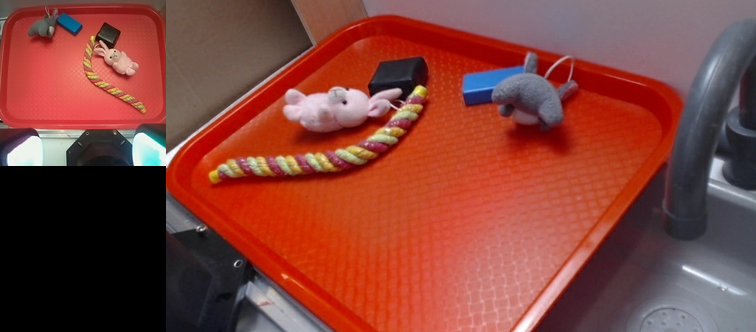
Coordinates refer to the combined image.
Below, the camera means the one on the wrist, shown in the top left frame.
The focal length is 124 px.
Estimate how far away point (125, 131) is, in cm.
28.1
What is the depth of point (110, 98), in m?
0.287
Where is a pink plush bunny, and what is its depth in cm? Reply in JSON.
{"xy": [119, 60], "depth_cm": 26.5}
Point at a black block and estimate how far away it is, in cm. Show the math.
Location: (108, 33)
Endpoints: (99, 30), (116, 41)
Apparent size = √((116 - 99)² + (41 - 30)²) = 20 px
Physical size ≈ 4.8 cm
Depth = focal length × physical size / apparent size = 124 × 4.8 / 20 = 29.8 cm
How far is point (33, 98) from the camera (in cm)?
29.4
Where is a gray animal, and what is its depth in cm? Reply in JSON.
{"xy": [43, 27], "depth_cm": 25.9}
